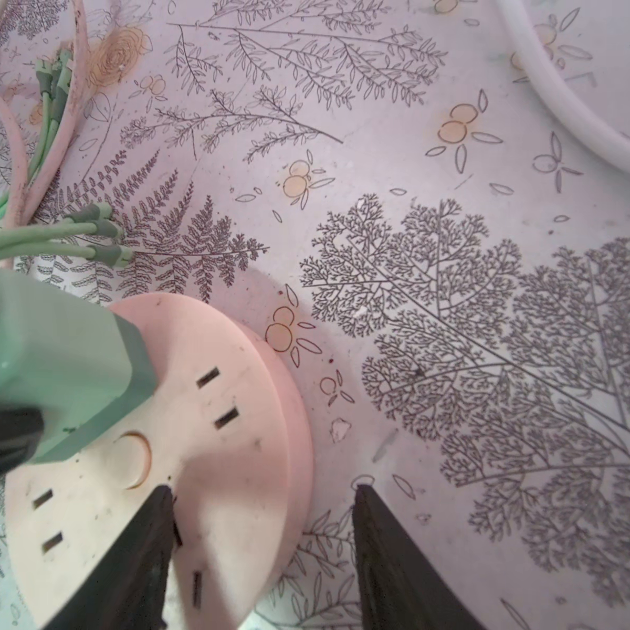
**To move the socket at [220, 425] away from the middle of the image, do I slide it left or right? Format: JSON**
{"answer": "left"}

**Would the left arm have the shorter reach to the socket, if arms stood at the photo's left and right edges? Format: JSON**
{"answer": "yes"}

